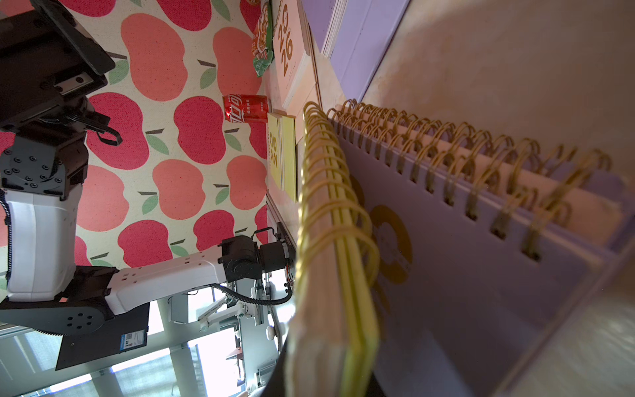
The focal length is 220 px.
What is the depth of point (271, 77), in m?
0.556
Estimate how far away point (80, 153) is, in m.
0.338
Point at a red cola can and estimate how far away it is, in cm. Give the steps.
Location: (245, 108)
Edge pixels: (223, 108), (269, 108)
Apparent size = 269 − 223 = 46 px
Physical size ≈ 10.9 cm
Distance = focal length × physical size ÷ apparent size = 220 × 10.9 ÷ 46 = 52.1 cm
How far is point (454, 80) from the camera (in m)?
0.125
